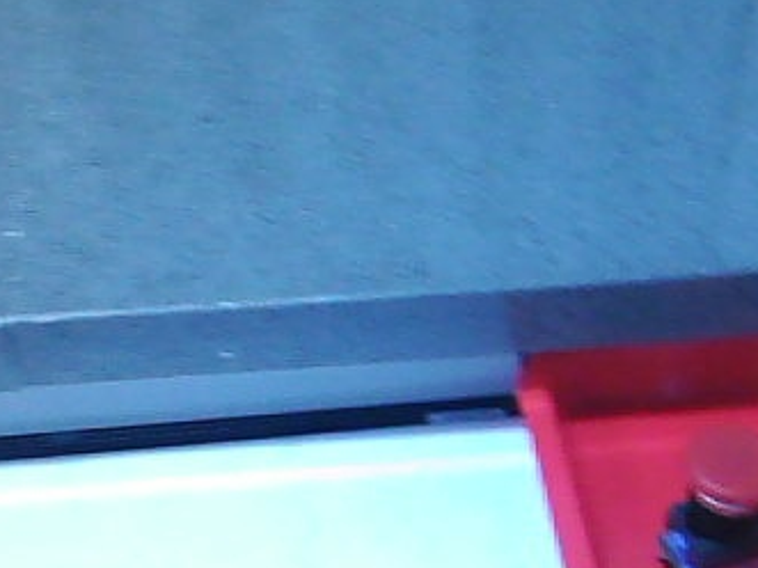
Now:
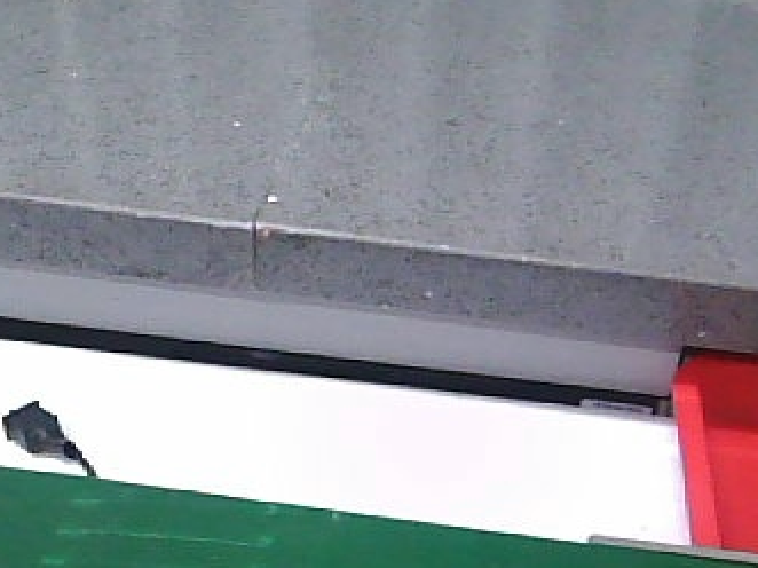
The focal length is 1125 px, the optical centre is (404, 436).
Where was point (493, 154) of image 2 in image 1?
[264, 155]
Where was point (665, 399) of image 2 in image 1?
[517, 401]
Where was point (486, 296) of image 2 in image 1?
[289, 347]
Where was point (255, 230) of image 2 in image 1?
[2, 327]
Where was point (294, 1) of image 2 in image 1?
out of view
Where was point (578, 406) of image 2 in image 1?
[425, 424]
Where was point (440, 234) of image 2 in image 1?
[220, 288]
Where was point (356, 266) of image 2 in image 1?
[131, 345]
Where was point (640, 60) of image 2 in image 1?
out of view
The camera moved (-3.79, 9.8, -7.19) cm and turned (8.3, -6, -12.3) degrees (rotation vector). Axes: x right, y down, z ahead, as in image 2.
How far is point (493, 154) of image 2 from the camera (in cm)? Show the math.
In image 1: (264, 155)
Lens distortion: small
With the camera's turn undone = (264, 155) rotated by (-8.3, 6, 12.3) degrees = (428, 313)
Disparity in y = 313 - 154 = 159 px
Pixels from centre = 313 - 436 = -123 px
Depth = (focal length * move down - pixels from centre * move ahead) / disparity = (1125 * 9.8 - (-123) * (-7.19)) / 159 = (11025 - 884.37) / 159 = 10140.63 / 159 = 63.8 cm
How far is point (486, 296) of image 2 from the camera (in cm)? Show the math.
In image 1: (289, 347)
Lens distortion: small
With the camera's turn undone = (289, 347) rotated by (-8.3, 6, 12.3) degrees = (411, 499)
Disparity in y = 499 - 296 = 203 px
Pixels from centre = 499 - 436 = 63 px
Depth = (focal length * move down - pixels from centre * move ahead) / disparity = (1125 * 9.8 - 63 * (-7.19)) / 203 = (11025 - (-452.97)) / 203 = 11477.97 / 203 = 56.5 cm
